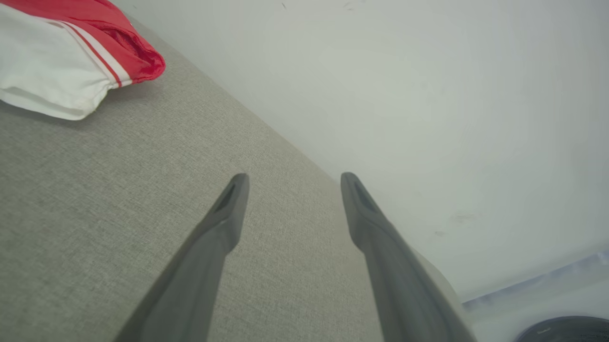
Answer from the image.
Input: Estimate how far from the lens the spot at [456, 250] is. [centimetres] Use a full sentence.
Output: The spot at [456, 250] has a depth from the camera of 88.7 centimetres.
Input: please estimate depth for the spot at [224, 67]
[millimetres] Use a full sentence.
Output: The spot at [224, 67] appears at a camera distance of 589 millimetres.
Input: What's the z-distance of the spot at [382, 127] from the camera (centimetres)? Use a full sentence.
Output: The spot at [382, 127] lies at roughly 64.2 centimetres from the camera.
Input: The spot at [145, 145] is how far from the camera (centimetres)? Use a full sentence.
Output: The range from the camera to the spot at [145, 145] is 22.9 centimetres.
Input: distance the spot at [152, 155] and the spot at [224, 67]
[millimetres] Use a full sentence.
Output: The spot at [152, 155] and the spot at [224, 67] sit about 437 millimetres from each other.
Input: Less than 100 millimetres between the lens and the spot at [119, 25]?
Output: No.
